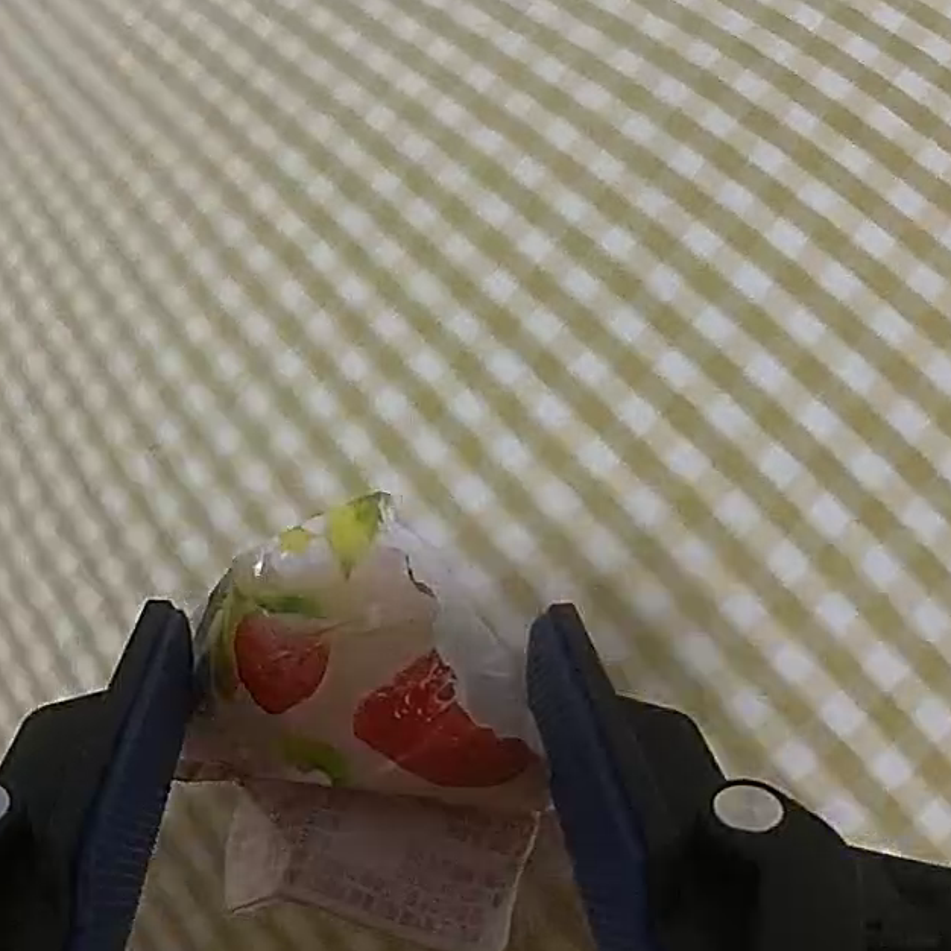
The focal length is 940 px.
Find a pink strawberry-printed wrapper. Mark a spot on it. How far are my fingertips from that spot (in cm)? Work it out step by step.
Where the fingertips would meet: at (363, 664), depth ~ 12.9 cm
Pink strawberry-printed wrapper: at (357, 663), depth ~ 10.7 cm
Forward = object depth - fingertip depth = 10.7 - 12.9 = -2.2 cm
Right of the fingertips ~ -0.1 cm
Down from the fingertips ~ -0.6 cm
Straight-line distance = sqrt(forward**2 + right**2 + down**2) = sqrt((-2.2)**2 + (-0.1)**2 + (-0.6)**2) = 2.3 cm
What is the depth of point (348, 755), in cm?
10.4
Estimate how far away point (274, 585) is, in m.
0.114
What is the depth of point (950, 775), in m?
0.124
